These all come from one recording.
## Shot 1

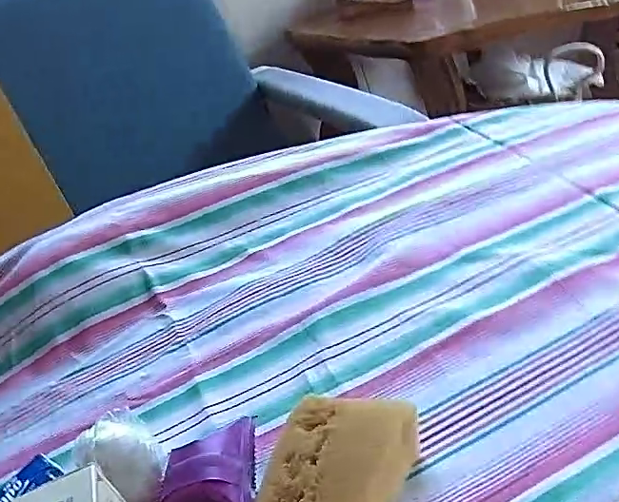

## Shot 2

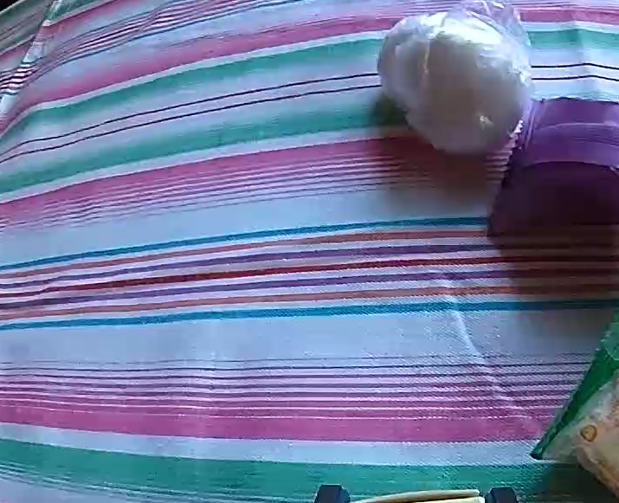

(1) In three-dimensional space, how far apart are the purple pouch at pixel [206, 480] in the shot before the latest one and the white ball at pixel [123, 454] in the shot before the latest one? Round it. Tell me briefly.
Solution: About 6 cm.
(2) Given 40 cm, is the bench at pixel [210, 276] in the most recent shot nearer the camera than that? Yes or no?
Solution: Yes
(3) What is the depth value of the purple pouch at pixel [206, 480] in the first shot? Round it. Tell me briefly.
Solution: I'd estimate 25 cm.
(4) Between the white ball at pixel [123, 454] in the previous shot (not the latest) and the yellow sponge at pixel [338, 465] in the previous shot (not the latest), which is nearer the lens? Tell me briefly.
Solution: The yellow sponge, it seems.
